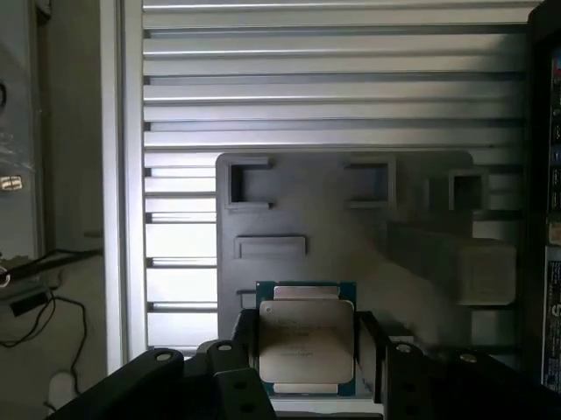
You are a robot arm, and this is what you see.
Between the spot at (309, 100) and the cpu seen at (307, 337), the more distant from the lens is the spot at (309, 100).
